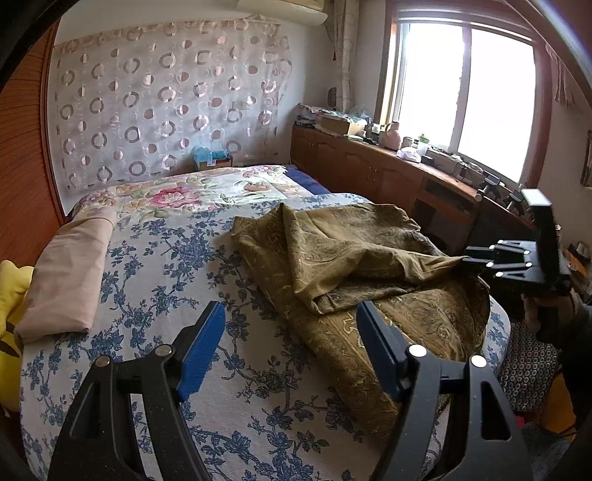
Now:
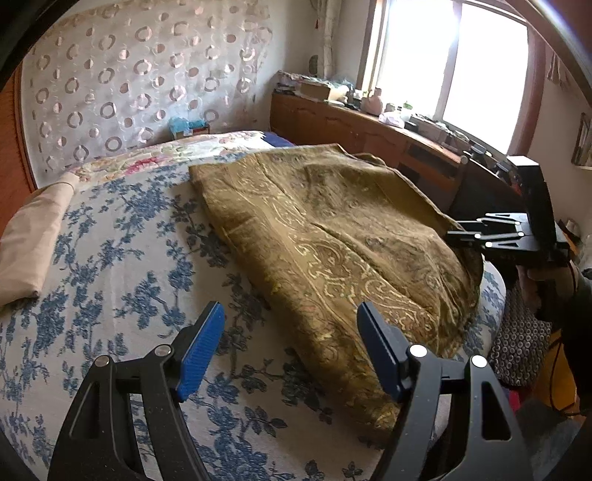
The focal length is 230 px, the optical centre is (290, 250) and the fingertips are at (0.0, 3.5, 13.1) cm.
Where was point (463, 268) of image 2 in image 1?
[470, 314]
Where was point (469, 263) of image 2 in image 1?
[477, 306]
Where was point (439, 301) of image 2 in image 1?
[448, 349]
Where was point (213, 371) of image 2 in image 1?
[271, 405]
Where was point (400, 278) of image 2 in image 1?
[417, 331]
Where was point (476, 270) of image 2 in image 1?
[483, 313]
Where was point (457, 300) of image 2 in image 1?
[463, 344]
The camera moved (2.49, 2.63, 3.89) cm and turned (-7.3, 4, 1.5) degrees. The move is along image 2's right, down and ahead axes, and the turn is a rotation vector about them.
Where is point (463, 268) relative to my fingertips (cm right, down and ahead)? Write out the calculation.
In image 1: (470, 314)
Lens distortion: too large to triangulate
Depth: about 18.3 cm
Right of the camera: about 17.4 cm
Down from the camera: about 1.8 cm
Offset = (right, down, depth) - fingertips = (17.4, 1.8, 18.3) - (0.0, 3.5, 13.1) = (17.4, -1.7, 5.2) cm
Between the fingers? no
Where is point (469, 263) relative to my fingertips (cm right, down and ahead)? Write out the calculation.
In image 1: (477, 306)
Lens distortion: too large to triangulate
Depth: about 19.0 cm
Right of the camera: about 19.1 cm
Down from the camera: about 1.4 cm
Offset = (right, down, depth) - fingertips = (19.1, 1.4, 19.0) - (0.0, 3.5, 13.1) = (19.1, -2.1, 5.9) cm
Between the fingers? no
